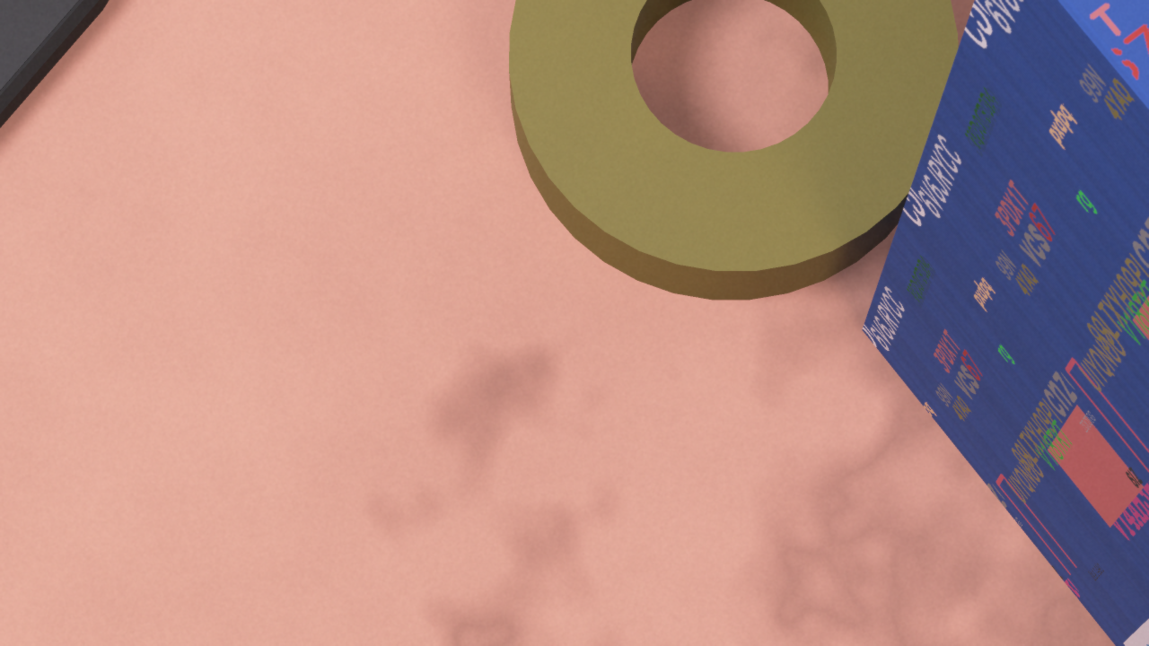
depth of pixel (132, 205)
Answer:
Approximately 57.7 cm
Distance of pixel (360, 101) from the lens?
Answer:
Approximately 58.1 cm
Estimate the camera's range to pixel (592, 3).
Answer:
Approximately 56.5 cm
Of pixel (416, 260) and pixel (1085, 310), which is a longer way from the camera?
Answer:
Pixel (416, 260)
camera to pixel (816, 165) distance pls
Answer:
Approximately 55.9 cm
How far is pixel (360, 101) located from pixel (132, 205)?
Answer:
Approximately 4.0 cm
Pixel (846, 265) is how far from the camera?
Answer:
Approximately 57.3 cm
